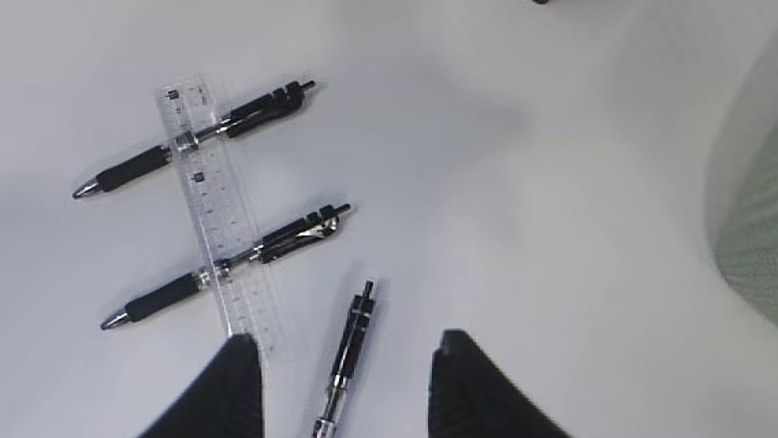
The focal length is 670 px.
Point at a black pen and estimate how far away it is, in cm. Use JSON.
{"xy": [322, 223], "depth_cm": 36.8}
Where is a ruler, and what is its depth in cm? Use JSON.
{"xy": [224, 223], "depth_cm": 37.4}
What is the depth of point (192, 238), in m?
0.373
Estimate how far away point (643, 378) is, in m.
0.362
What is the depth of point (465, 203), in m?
0.380
